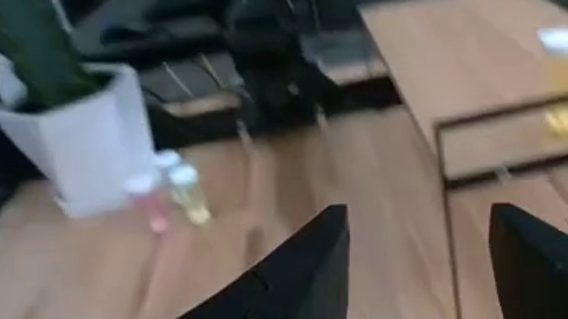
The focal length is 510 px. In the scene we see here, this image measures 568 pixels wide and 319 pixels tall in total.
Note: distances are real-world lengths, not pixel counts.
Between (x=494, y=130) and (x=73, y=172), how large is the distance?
0.468 metres

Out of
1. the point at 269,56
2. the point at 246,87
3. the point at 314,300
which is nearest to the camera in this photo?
the point at 314,300

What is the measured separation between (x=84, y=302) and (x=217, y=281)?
0.407 feet

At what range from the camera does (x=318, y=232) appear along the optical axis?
0.090 metres

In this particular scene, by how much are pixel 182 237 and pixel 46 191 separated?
0.258 m

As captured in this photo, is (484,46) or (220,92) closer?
(484,46)

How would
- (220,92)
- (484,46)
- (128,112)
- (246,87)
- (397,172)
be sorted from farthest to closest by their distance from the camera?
(220,92) → (246,87) → (128,112) → (397,172) → (484,46)

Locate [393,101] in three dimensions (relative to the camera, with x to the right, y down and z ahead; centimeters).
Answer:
(15.4, -8.1, 70.1)

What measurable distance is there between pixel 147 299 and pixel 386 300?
0.217m

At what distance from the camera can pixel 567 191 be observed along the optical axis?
455mm

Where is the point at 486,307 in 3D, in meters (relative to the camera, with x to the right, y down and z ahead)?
(0.154, 0.113, 0.374)

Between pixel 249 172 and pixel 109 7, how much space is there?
0.902 metres

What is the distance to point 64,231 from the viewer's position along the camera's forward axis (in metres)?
0.625

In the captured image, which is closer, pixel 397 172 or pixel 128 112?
pixel 397 172

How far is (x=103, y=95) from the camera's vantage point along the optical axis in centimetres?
58.1

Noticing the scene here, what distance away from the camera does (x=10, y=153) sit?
28.88 inches

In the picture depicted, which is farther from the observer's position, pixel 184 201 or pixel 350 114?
pixel 350 114

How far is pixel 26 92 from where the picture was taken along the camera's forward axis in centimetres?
60.4

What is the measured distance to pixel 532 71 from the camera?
370 mm

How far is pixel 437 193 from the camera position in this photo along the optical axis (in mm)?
507

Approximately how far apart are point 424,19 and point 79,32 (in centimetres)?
86.0

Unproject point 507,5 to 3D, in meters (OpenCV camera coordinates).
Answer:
(0.243, -0.169, 0.521)

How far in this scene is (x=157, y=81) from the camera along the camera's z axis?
3.227ft
